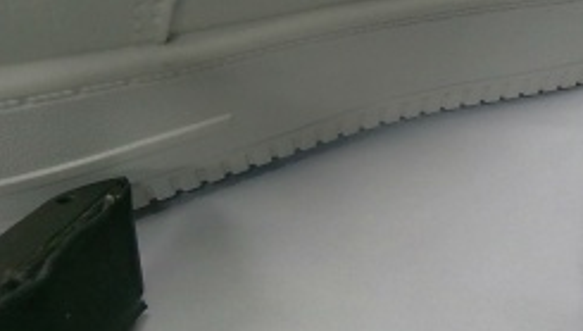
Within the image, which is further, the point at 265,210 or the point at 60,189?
the point at 265,210

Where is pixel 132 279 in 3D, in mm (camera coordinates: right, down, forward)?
(-24, 18, 82)

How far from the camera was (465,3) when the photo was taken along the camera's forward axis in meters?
0.080

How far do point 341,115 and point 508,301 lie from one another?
0.154 ft

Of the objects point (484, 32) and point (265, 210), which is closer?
point (484, 32)

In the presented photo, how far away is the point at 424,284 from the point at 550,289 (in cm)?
2.4

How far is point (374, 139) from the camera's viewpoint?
119 millimetres

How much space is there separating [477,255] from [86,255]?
7.0 centimetres

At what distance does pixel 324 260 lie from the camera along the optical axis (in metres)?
0.102

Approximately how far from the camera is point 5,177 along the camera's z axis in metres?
0.080

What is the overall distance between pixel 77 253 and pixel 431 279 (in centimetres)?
6.2

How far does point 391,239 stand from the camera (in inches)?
4.07

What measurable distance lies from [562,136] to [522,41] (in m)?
0.036

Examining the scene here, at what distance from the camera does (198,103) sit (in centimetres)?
8.1

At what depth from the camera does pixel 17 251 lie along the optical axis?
66 mm

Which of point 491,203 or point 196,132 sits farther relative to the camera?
point 491,203

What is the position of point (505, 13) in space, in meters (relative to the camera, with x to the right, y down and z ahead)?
(0.036, -0.026, 0.084)

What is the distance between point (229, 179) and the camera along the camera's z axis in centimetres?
11.2

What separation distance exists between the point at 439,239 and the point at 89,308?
0.211 feet

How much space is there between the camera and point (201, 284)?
0.332 feet

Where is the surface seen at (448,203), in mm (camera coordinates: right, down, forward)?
(34, 8, 107)
